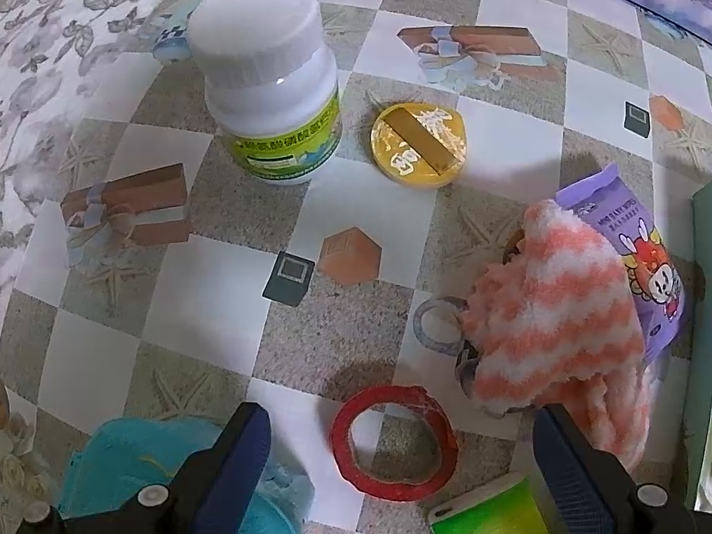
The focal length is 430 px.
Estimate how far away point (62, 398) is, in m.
0.19
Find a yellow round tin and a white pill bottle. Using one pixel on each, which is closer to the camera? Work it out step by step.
Yellow round tin: pixel (418, 141), depth ≈ 20.8 cm
White pill bottle: pixel (267, 88), depth ≈ 13.9 cm
Comparison: 13.9 < 20.8
Answer: white pill bottle
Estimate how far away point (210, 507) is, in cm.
7.4
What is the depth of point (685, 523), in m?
0.06
